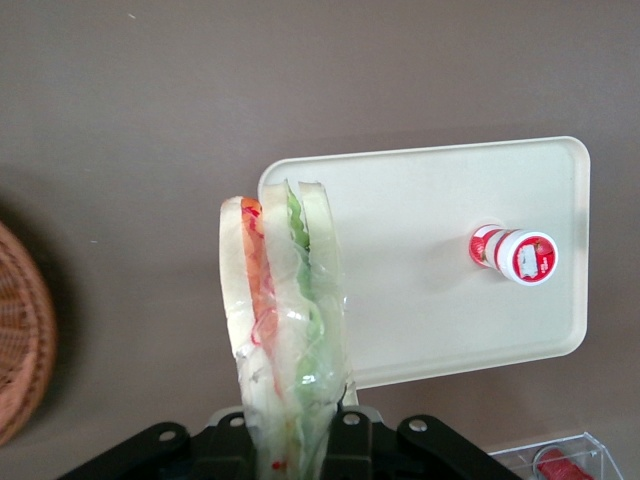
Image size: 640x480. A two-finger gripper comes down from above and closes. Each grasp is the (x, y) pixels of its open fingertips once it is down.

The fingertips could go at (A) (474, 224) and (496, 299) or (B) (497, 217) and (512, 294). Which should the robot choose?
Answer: B

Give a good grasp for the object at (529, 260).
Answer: [[502, 287], [525, 219]]

